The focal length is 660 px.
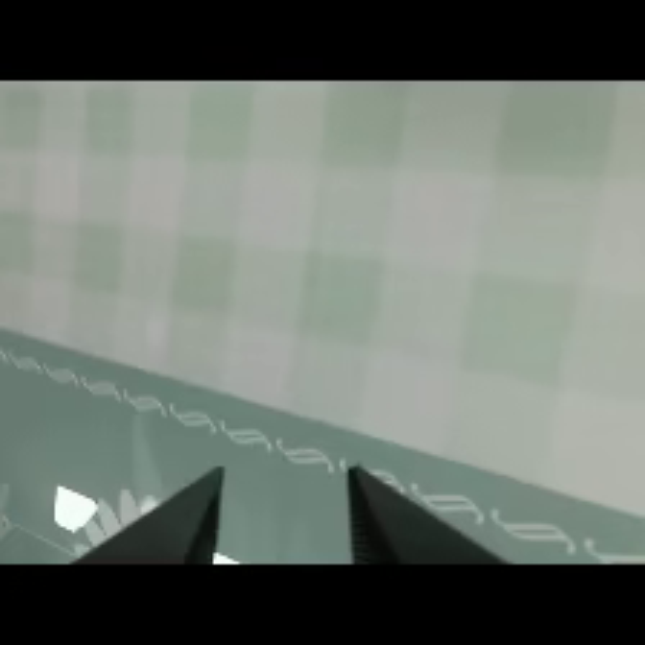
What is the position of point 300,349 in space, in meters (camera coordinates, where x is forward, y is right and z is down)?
(0.304, 0.009, -0.004)

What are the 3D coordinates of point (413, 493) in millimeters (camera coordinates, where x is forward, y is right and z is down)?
(278, 56, 57)

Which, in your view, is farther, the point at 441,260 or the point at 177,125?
the point at 177,125

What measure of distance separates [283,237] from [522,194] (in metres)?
0.107

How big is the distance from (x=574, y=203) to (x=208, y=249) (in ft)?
0.556

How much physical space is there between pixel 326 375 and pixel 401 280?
0.055 meters

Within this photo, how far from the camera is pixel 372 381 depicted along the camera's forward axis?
284 mm

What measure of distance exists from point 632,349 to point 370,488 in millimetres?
116

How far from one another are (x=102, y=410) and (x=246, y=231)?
14.6 centimetres

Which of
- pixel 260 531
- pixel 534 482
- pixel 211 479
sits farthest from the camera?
pixel 260 531

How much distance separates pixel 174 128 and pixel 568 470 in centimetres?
24.4

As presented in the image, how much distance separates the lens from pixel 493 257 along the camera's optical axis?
0.251m

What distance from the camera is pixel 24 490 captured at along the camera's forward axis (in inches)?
17.33

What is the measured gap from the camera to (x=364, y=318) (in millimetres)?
285

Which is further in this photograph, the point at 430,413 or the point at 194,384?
the point at 194,384

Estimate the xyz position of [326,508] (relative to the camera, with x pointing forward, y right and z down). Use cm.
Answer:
(30.3, 2.1, 6.8)

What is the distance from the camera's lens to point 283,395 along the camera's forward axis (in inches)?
12.27

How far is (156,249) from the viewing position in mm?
350

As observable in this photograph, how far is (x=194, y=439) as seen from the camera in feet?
1.140

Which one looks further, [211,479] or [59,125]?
[59,125]

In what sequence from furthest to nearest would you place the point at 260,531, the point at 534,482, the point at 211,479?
the point at 260,531 > the point at 534,482 > the point at 211,479

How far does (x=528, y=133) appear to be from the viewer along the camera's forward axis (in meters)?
0.242

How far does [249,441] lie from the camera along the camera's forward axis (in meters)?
0.326
